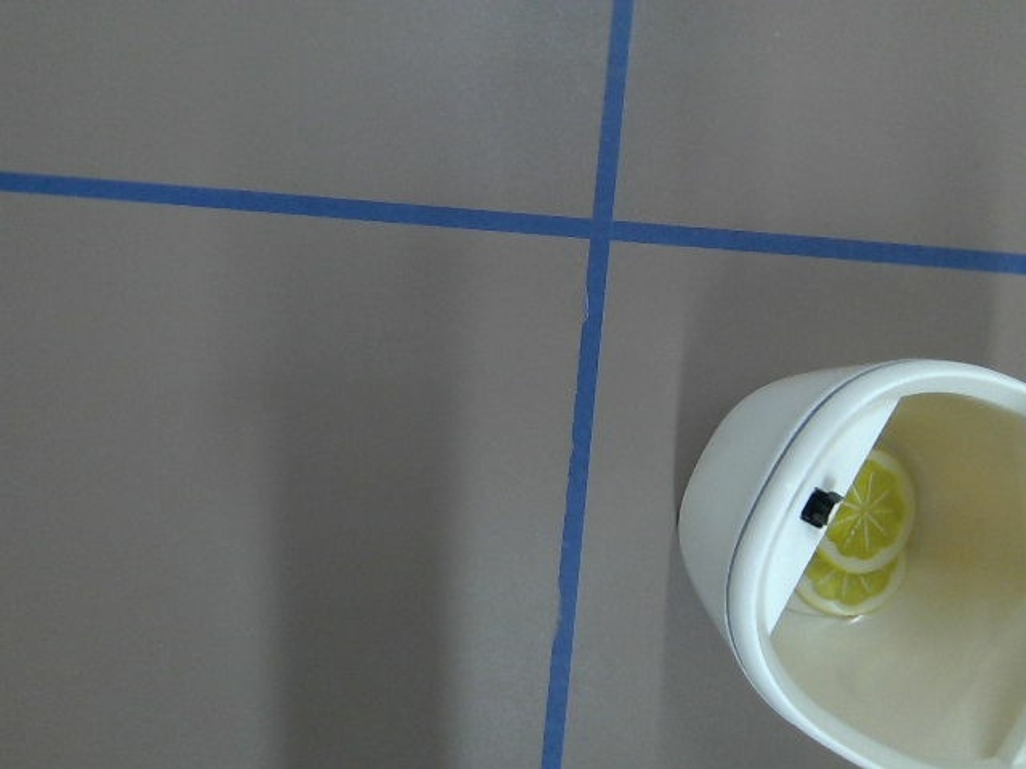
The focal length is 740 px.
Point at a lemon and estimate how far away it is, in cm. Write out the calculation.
Pixel: (871, 524)
Endpoints: (846, 570), (902, 470)
Apparent span = √((902 - 846)² + (570 - 470)²) = 115 px
Physical span ≈ 5.6 cm
Depth = focal length × physical span / apparent span = 740 × 5.6 / 115 = 36.0 cm
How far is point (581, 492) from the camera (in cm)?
37.2
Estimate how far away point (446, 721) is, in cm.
37.5
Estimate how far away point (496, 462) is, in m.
0.373
